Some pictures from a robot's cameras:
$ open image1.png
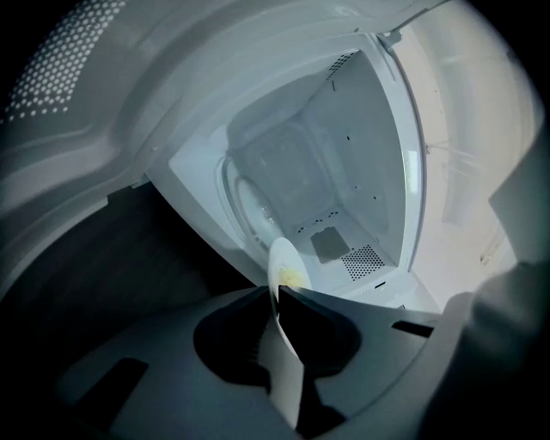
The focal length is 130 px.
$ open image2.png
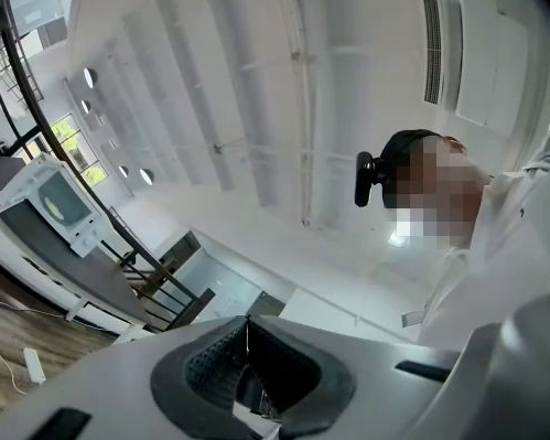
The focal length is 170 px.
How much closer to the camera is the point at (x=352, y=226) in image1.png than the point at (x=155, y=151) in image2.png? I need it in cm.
475.5 cm
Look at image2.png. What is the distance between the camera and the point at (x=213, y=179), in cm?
492.8 cm
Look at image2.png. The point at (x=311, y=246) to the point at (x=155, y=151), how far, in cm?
618.6 cm
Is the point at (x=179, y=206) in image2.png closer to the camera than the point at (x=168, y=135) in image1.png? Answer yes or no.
no
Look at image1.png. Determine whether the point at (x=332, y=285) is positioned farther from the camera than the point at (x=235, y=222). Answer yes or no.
yes
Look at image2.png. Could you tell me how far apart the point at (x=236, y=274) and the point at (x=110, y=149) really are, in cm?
750.4 cm
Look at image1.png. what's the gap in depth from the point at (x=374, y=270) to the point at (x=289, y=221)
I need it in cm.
21.6 cm
